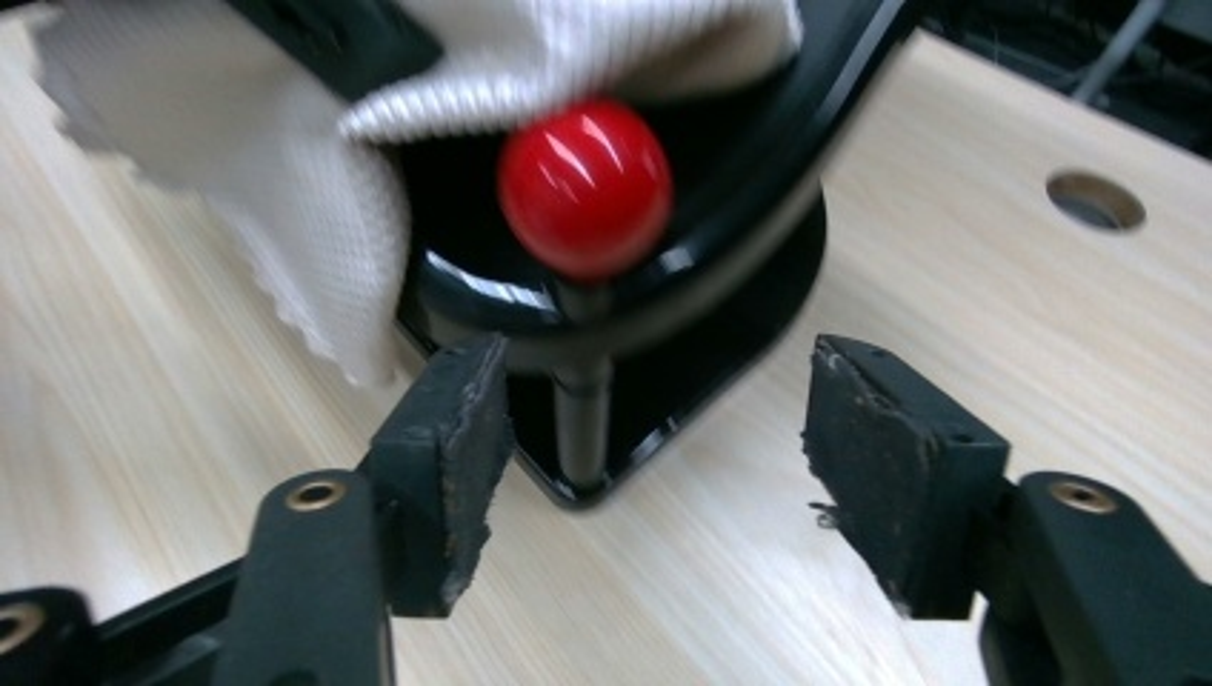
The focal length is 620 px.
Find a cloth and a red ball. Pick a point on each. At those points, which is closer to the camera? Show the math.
Cloth: pixel (175, 87), depth: about 14.3 cm
Red ball: pixel (581, 172), depth: about 11.0 cm
Comparison: 11.0 < 14.3
Closer to the camera: red ball
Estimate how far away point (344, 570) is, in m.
0.055
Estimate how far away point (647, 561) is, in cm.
21.4
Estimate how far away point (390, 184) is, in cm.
14.6
